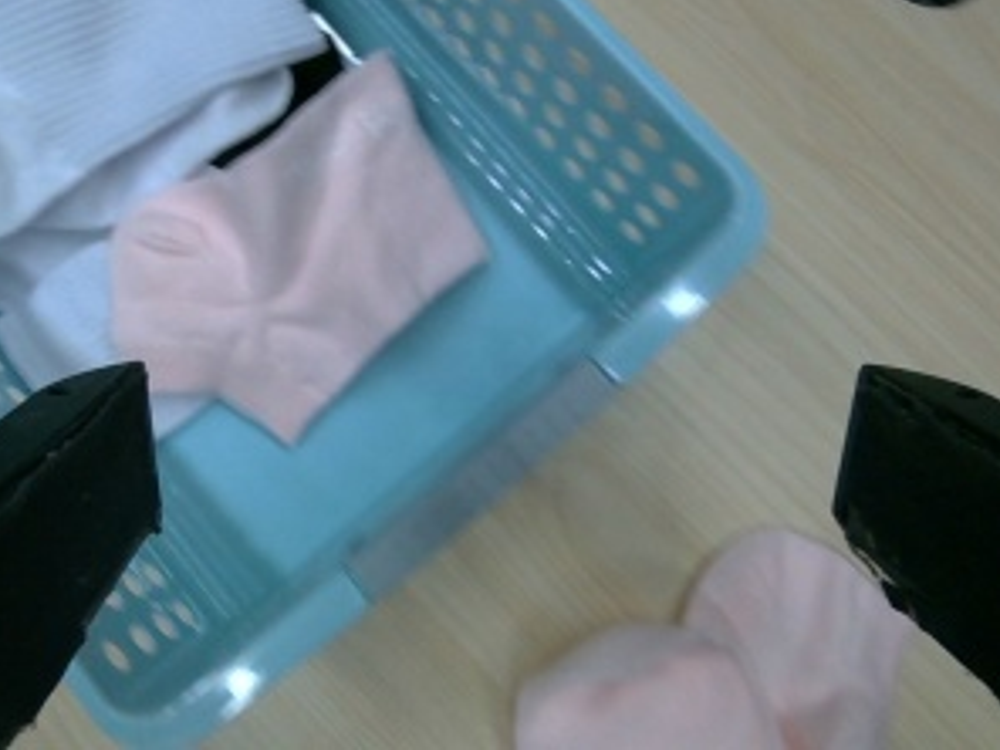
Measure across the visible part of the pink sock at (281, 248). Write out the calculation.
Real span ≈ 7.8 cm
Edges: (226, 166), (363, 368)
Apparent span = sqrt((363 - 226)^2 + (368 - 166)^2) = 244 px
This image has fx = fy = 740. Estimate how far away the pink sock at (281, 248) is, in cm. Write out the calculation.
Depth = focal length * real span / apparent span = 740 * 7.8 / 244 = 23.7 cm
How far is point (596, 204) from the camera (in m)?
0.257
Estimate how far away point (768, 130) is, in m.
0.284
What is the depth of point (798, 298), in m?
0.272
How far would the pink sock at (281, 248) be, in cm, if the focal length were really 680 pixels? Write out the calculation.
Depth = focal length * real span / apparent span = 680 * 7.8 / 244 = 21.7 cm
